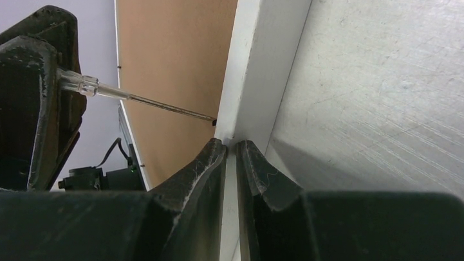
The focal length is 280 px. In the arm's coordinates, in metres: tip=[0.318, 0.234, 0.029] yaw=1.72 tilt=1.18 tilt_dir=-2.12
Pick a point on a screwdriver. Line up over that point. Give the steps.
Screwdriver: at (74, 82)
Where the gripper would land: (266, 138)
Offset right in the image ≈ -0.026 m
Offset up in the image ≈ 0.035 m
Image right, in the arm's axes = (cos(yaw), sin(yaw)) = (cos(1.72), sin(1.72)) = (-0.149, 0.989)
Image up, in the arm's axes = (-sin(yaw), cos(yaw)) = (-0.989, -0.149)
Move = offset right · image right + offset up · image up = -0.026 · (-0.149, 0.989) + 0.035 · (-0.989, -0.149) = (-0.031, -0.031) m
New position = tip + move = (0.318, 0.234) + (-0.031, -0.031) = (0.287, 0.203) m
Length of the move = √((-0.031)² + (-0.031)²) = 0.044 m
Lined up already (within 0.02 m)? 0.044 ≥ 0.02, so no
